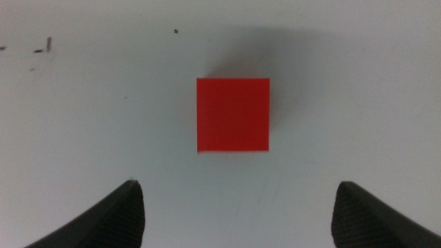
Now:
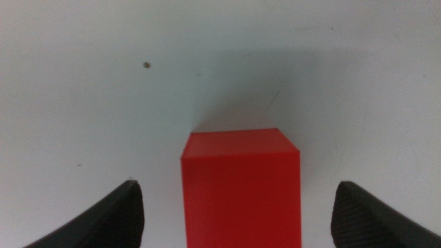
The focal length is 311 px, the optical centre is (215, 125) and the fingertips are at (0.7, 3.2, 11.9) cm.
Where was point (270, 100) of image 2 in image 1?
[257, 61]
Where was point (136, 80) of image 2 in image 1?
[168, 41]
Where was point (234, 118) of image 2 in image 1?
[232, 71]
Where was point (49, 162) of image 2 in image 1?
[105, 95]
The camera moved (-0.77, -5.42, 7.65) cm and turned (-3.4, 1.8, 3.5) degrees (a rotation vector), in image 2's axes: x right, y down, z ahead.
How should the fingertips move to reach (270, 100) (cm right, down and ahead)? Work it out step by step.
Same point in image 1: (257, 61)
Lens distortion: small
Without the rotation = (257, 61) rotated by (3.4, -1.8, -3.5) degrees = (243, 40)
Disparity in y = 40 - 100 = -60 px
Pixels from centre = 40 - 125 = -85 px
Depth = (focal length × move down - pixels from centre × move ahead) / disparity = (311 × (-5.42) - (-85) × 7.65) / (-60) = (-1685.62 - (-650.25)) / (-60) = -1035.37 / (-60) = 17.3 cm
Right of the camera = (x - centre x) × depth / focal length = (270 - 215) × 17.3 / 311 = 3.1 cm
Down from the camera = (y - centre y) × depth / focal length = (100 - 125) × 17.3 / 311 = -1.4 cm
From the fingertips = (right, down, depth) - fingertips = (3.1, -1.4, 17.3) - (0.7, 3.2, 11.9) = (2.4, -4.6, 5.4) cm
Would closing now pinch that exact spot? no
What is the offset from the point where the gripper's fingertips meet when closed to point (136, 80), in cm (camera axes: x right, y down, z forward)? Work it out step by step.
Same point in image 1: (168, 41)
Lens distortion: small
Without the rotation = (168, 41) rotated by (3.4, -1.8, -3.5) degrees = (151, 24)
Disparity in y = 24 - 80 = -56 px
Pixels from centre = 24 - 125 = -101 px
Depth = (focal length × move down - pixels from centre × move ahead) / disparity = (311 × (-5.42) - (-101) × 7.65) / (-56) = (-1685.62 - (-772.65)) / (-56) = -912.97 / (-56) = 16.3 cm
Right of the camera = (x - centre x) × depth / focal length = (136 - 215) × 16.3 / 311 = -4.1 cm
Down from the camera = (y - centre y) × depth / focal length = (80 - 125) × 16.3 / 311 = -2.4 cm
From the fingertips = (right, down, depth) - fingertips = (-4.1, -2.4, 16.3) - (0.7, 3.2, 11.9) = (-4.8, -5.6, 4.4) cm
Would closing now pinch that exact spot? no
